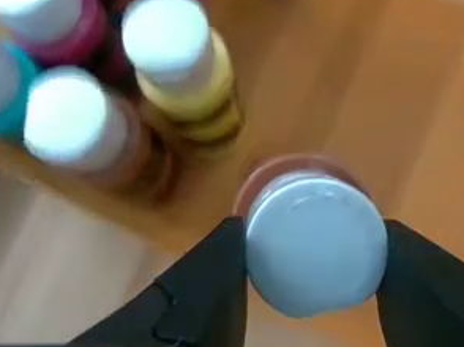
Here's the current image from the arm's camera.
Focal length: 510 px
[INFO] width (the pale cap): 1.1 in
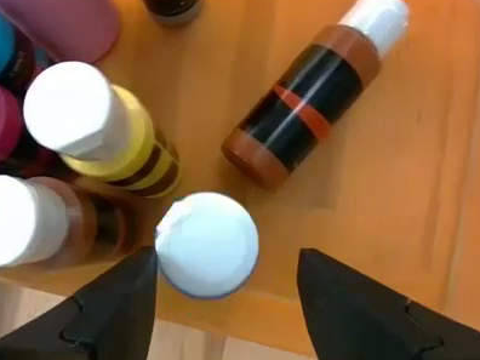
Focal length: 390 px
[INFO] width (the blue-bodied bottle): 1.1 in
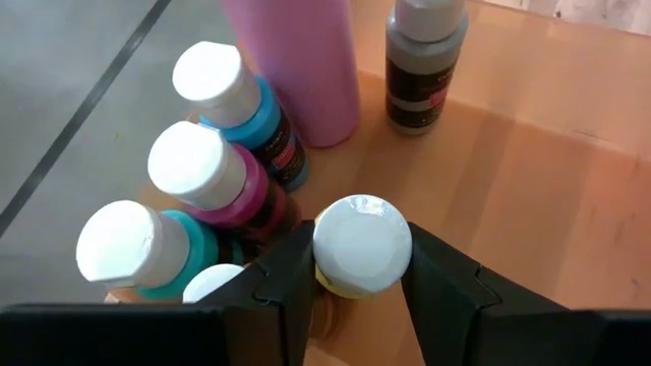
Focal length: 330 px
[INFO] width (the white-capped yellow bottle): 1.1 in
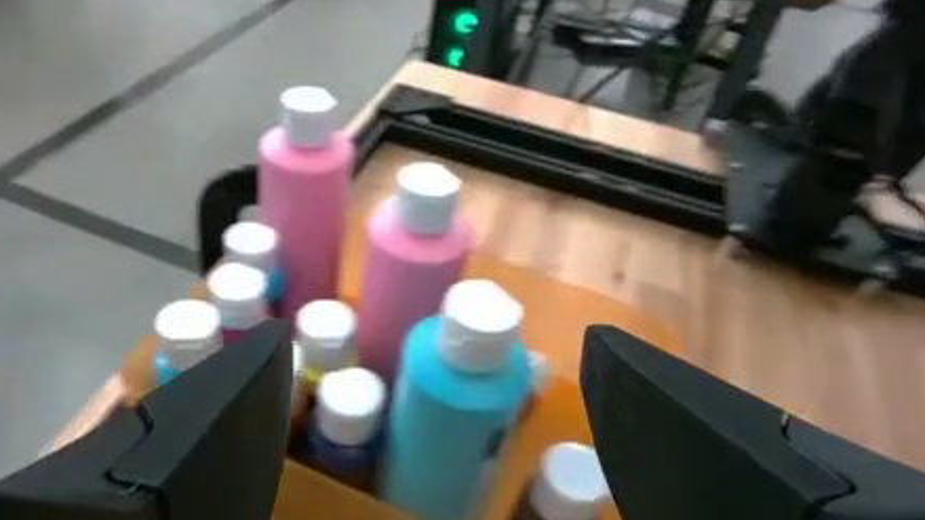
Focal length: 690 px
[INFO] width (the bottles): 1.9 in
